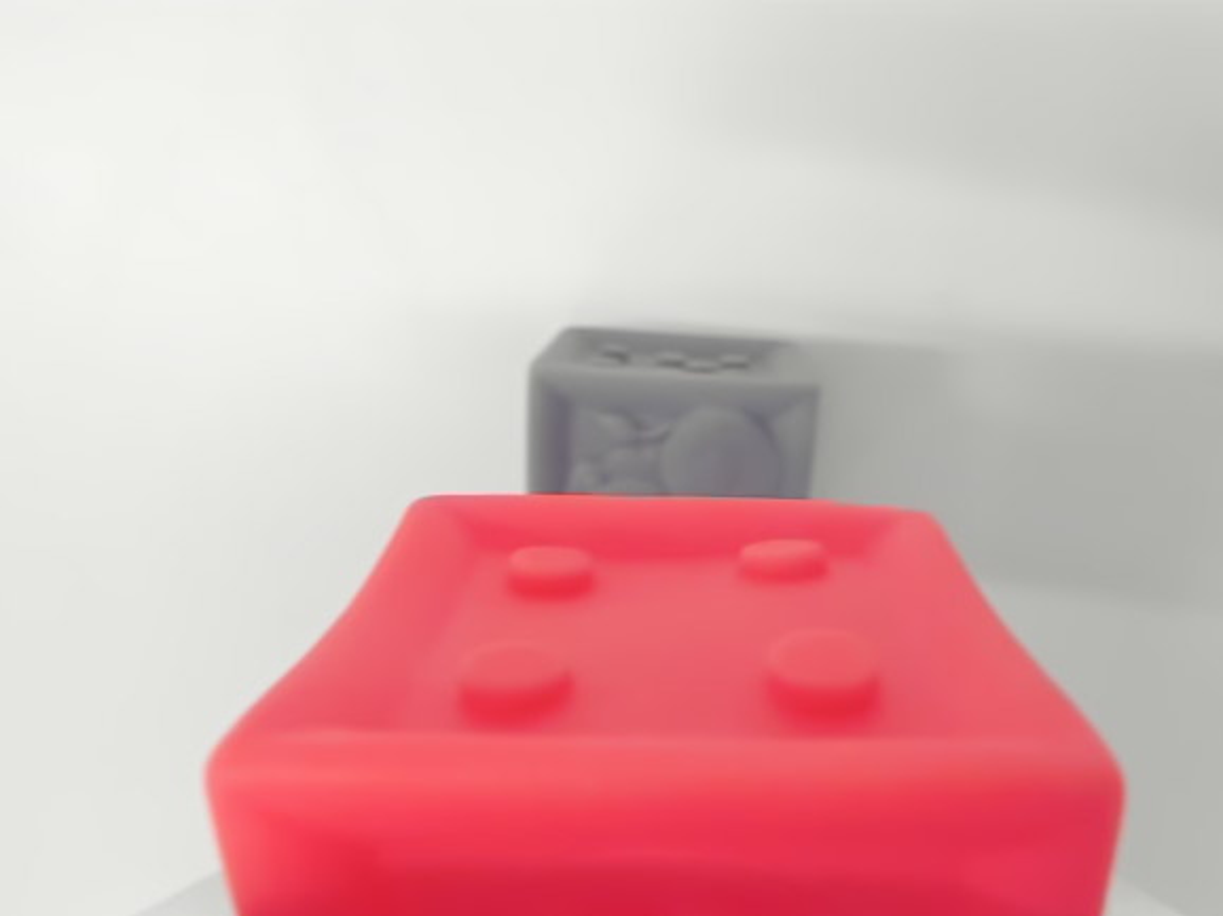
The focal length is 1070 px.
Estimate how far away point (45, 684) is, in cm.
26.6
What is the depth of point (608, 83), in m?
0.227
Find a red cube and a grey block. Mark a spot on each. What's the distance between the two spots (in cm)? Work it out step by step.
Red cube: pixel (627, 804), depth ≈ 6.6 cm
Grey block: pixel (637, 411), depth ≈ 19.6 cm
Gap in the image plane ≈ 3.7 cm
Depth gap = 19.6 - 6.6 = 13.0 cm
Distance = sqrt(gap in the image plane^2 + depth gap^2) = sqrt(3.7^2 + 13.0^2) = 13.5 cm
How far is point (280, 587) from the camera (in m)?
0.259
